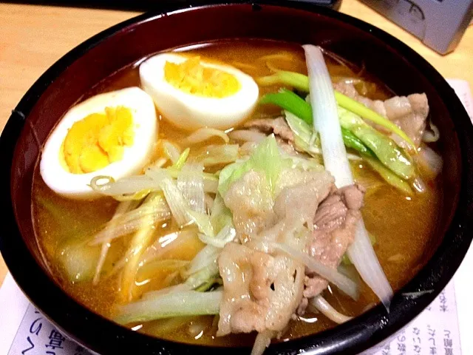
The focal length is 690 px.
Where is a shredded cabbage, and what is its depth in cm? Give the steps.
Pixel: (256, 163)
Edge pixels: (219, 184), (279, 153)
Size in pixels = √((279 - 219)² + (184 - 153)²) = 68 px
Real size ≈ 2.6 cm
Distance from the camera = focal length · real size / size in pixels = 690 · 2.6 / 68 = 26.4 cm
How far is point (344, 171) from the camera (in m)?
0.284
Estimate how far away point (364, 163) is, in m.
0.298
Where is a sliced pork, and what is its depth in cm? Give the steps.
Pixel: (333, 232)
Edge pixels: (308, 297), (351, 185)
Size in pixels = √((351 - 308)² + (297 - 185)²) = 120 px
Real size ≈ 4.4 cm
Distance from the camera = focal length · real size / size in pixels = 690 · 4.4 / 120 = 25.3 cm
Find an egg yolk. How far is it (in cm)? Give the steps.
Pixel: (200, 79)
Edge pixels: (164, 69), (239, 89)
Size in pixels = √((239 - 164)² + (89 - 69)²) = 78 px
Real size ≈ 3.6 cm
Distance from the camera = focal length · real size / size in pixels = 690 · 3.6 / 78 = 31.8 cm
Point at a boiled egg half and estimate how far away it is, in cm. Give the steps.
Pixel: (197, 90)
Edge pixels: (140, 75), (255, 105)
Size in pixels = √((255 - 140)² + (105 - 75)²) = 119 px
Real size ≈ 5.5 cm
Distance from the camera = focal length · real size / size in pixels = 690 · 5.5 / 119 = 31.9 cm
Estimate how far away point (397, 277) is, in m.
0.262
